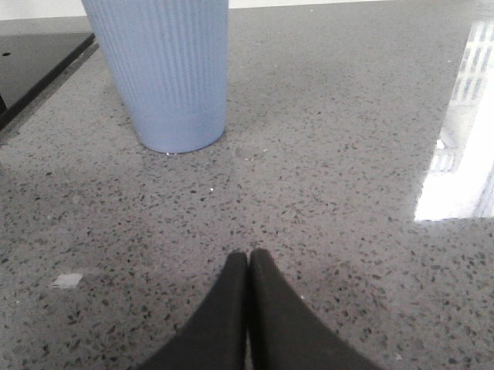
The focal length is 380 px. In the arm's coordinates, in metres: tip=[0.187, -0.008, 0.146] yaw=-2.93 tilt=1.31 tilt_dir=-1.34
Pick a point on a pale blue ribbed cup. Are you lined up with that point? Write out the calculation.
Pale blue ribbed cup: pixel (166, 69)
Going straight down, the gripper lands at: (258, 334)
Gap right in the image ~ -0.038 m
Gap up in the image ~ 0.114 m
Image right, in the arm's axes = (cos(yaw), sin(yaw)) = (cos(-2.93), sin(-2.93)) = (-0.978, -0.210)
Image up, in the arm's axes = (-sin(yaw), cos(yaw)) = (0.210, -0.978)
Move = gap right * image right + gap up * image up = -0.038 * (-0.978, -0.210) + 0.114 * (0.210, -0.978) = (0.061, -0.104) m
Target = tip + move = (0.187, -0.008) + (0.061, -0.104) = (0.248, -0.112) m
Distance to move = sqrt(0.061**2 + (-0.104)**2) = 0.121 m
Lined up (within 0.02 m)? 0.121 >= 0.02, so no
